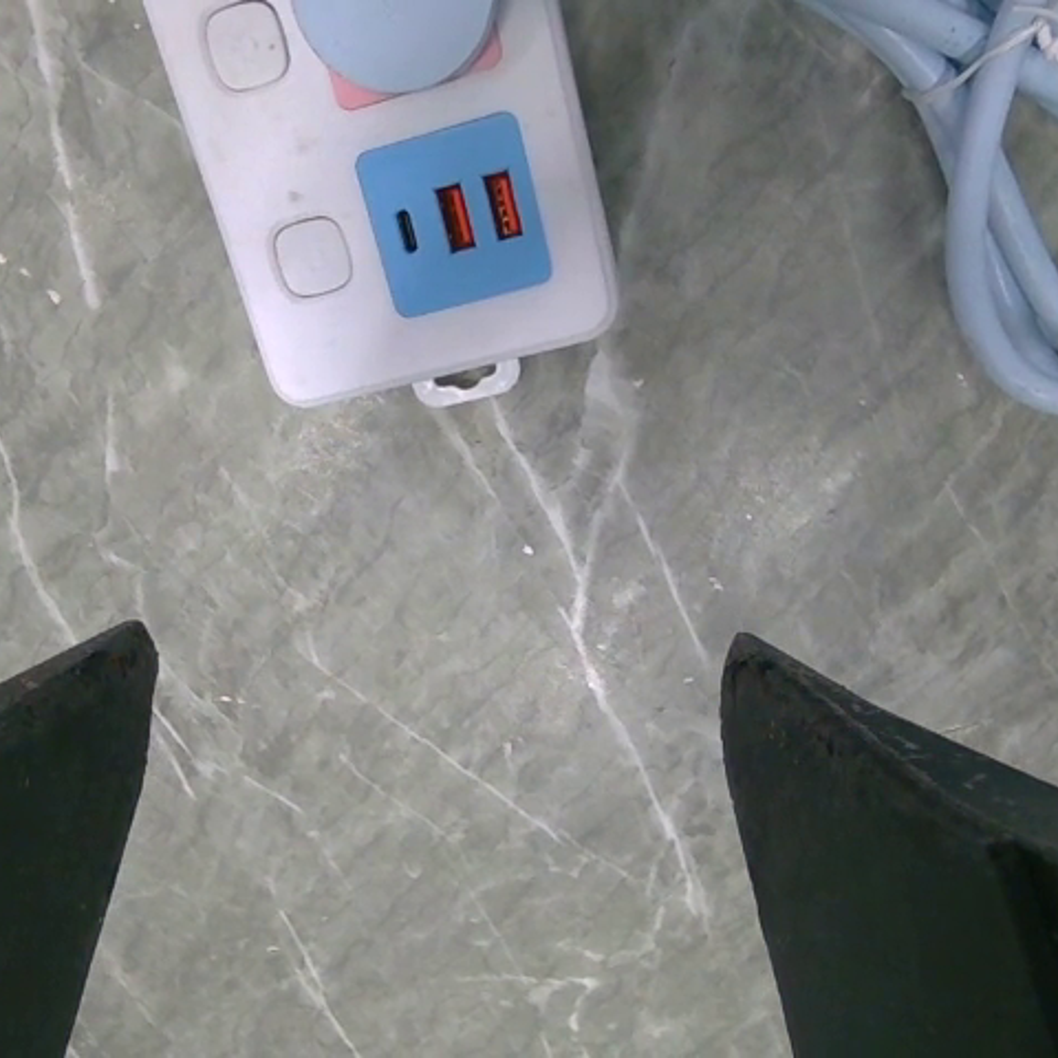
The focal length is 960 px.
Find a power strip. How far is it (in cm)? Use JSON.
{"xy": [378, 111], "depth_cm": 18.7}
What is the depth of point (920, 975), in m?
0.081
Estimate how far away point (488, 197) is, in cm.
19.1
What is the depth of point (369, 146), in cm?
19.0
